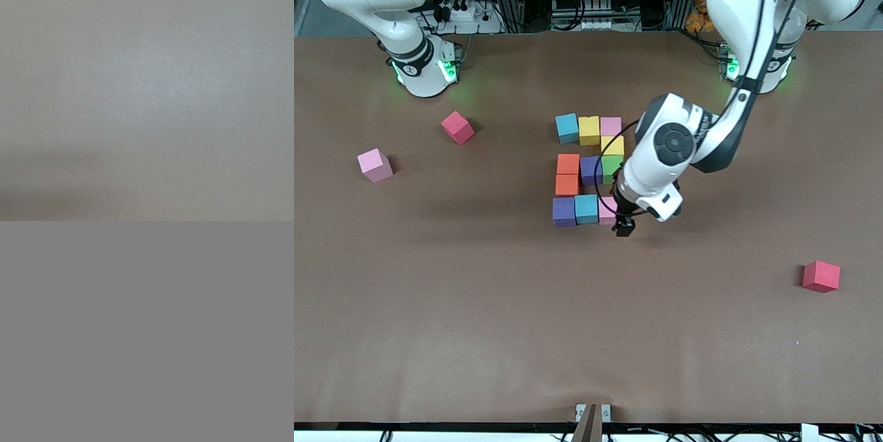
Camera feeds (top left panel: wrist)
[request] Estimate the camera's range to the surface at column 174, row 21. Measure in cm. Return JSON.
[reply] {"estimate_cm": 62.6}
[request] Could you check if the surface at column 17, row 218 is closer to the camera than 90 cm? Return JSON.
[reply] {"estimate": true}
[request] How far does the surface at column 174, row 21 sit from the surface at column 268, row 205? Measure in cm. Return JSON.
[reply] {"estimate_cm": 38.1}
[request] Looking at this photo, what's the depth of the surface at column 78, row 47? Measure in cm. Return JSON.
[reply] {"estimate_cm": 61.0}
